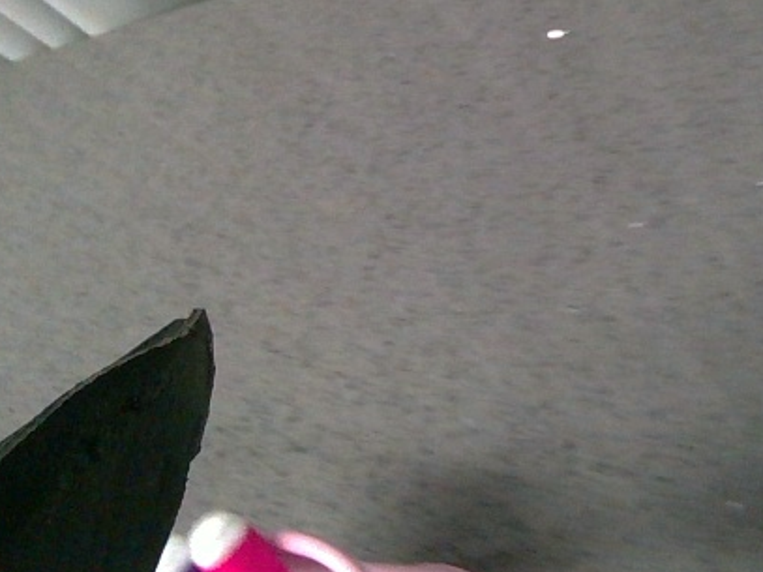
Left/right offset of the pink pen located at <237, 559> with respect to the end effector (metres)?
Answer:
Left: 0.063 m
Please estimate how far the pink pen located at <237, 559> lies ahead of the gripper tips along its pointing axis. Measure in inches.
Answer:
1.5 in
